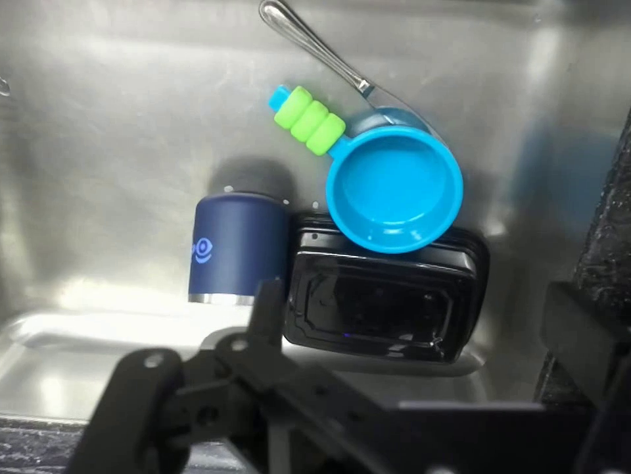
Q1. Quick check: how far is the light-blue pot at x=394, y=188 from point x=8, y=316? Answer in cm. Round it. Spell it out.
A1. Forty-three centimetres

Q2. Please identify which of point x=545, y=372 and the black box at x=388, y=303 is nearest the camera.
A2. Point x=545, y=372

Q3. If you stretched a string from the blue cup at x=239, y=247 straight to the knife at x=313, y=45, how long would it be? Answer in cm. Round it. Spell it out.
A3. Eighteen centimetres

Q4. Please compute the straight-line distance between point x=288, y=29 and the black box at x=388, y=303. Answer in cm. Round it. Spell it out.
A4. Twenty-six centimetres

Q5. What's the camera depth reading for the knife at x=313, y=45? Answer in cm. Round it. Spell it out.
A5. Forty-one centimetres

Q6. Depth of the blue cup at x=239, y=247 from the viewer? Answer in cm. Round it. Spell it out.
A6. Forty-two centimetres

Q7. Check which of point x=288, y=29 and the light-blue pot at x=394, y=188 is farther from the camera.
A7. The light-blue pot at x=394, y=188

